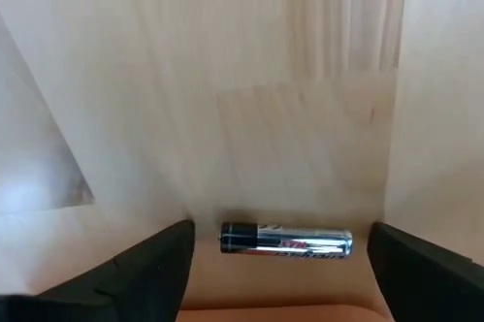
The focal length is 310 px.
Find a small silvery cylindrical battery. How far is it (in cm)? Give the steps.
Position in the image: (252, 239)
Edges: (220, 237), (351, 245)
Span in the image = sqrt((351 - 220)**2 + (245 - 237)**2) = 131 px
True span ~ 4.1 cm
Depth = focal length * true span / span in the image = 310 * 4.1 / 131 = 9.7 cm
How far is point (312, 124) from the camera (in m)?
0.082
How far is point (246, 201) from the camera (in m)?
0.096
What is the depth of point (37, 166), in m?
0.092
